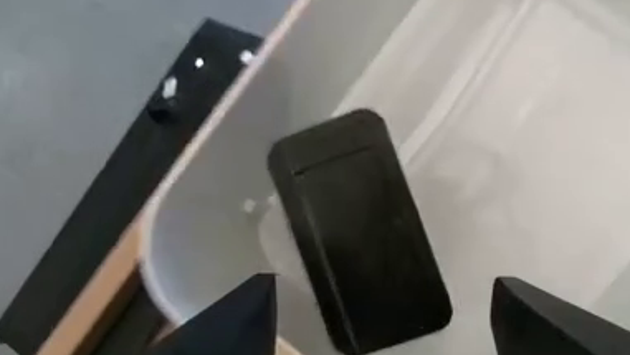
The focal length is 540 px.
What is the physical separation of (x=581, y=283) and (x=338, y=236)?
4.12 inches

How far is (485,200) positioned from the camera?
19.9cm

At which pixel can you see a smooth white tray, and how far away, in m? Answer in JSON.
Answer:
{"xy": [614, 103], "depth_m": 0.192}

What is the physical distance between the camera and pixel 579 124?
0.19 meters

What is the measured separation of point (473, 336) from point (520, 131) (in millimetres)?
78

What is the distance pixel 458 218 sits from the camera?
20.1cm

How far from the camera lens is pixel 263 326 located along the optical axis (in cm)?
8.8

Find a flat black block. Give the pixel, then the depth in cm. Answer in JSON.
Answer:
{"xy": [359, 228], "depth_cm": 14.3}

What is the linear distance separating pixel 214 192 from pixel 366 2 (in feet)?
0.25

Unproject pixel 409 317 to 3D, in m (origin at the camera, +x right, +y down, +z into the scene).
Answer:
(0.025, 0.037, 0.140)

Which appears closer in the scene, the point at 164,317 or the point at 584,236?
the point at 584,236

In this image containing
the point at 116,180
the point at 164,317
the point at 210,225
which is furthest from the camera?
the point at 116,180

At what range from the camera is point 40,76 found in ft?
3.89

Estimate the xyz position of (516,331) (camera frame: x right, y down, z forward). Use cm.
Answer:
(3.5, 2.7, 9.1)

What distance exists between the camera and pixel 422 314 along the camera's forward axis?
0.14 m

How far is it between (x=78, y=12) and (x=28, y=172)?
364 mm

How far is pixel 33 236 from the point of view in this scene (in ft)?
3.82

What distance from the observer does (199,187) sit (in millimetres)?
153

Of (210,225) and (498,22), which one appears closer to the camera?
(210,225)
